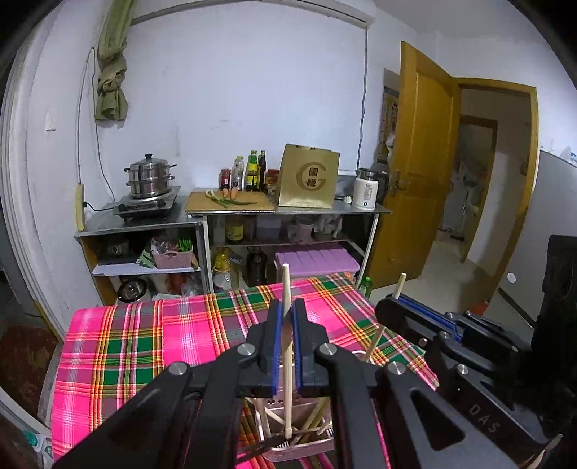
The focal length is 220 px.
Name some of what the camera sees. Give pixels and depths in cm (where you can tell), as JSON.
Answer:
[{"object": "kettle", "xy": [366, 192], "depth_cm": 119.2}, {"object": "pink perforated holder", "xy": [307, 450]}, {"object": "cutting board", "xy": [255, 208], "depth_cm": 105.4}, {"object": "gold bag", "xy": [308, 177], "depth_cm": 105.6}, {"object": "steamer pot", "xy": [149, 177], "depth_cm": 93.5}, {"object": "pale wooden chopstick", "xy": [286, 281]}]

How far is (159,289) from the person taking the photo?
4.214ft

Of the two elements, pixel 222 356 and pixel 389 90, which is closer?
pixel 222 356

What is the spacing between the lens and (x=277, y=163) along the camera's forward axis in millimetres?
1420

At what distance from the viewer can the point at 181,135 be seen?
1147 mm

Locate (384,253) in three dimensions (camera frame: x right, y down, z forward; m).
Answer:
(0.737, 0.038, 1.536)

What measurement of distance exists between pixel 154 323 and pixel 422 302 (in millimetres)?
1912

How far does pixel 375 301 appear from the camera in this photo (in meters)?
1.57

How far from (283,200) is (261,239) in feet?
1.42

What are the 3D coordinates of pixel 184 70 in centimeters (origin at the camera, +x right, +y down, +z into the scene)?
(-62.1, -109.9, 93.4)

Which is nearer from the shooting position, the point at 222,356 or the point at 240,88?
the point at 222,356

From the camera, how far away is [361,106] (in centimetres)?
135.2

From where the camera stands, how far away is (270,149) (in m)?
1.36

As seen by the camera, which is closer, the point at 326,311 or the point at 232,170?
the point at 326,311

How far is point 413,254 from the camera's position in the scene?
1.73 meters

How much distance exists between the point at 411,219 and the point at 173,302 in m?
1.66

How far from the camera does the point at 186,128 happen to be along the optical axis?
3.730 feet

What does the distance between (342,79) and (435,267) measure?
2.18 m
